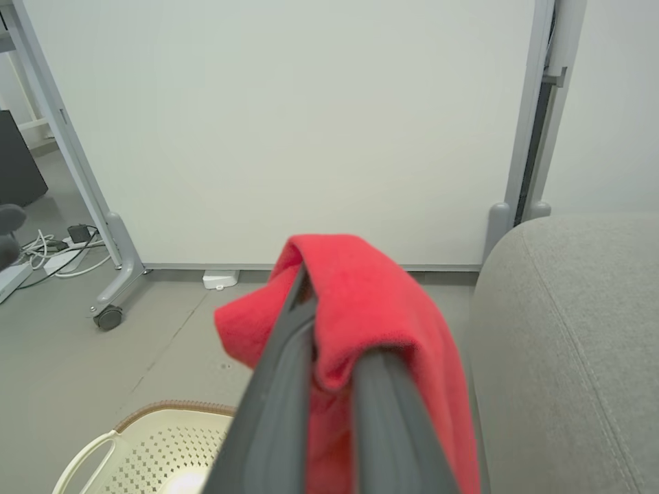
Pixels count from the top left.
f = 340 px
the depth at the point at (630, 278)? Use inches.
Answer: 12.0 in.
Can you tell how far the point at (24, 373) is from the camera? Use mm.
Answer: 760 mm.
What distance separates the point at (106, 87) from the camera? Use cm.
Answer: 70.7 cm.
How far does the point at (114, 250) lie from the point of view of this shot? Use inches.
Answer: 43.0 in.
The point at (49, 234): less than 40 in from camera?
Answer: No.
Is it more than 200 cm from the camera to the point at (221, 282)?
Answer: No.
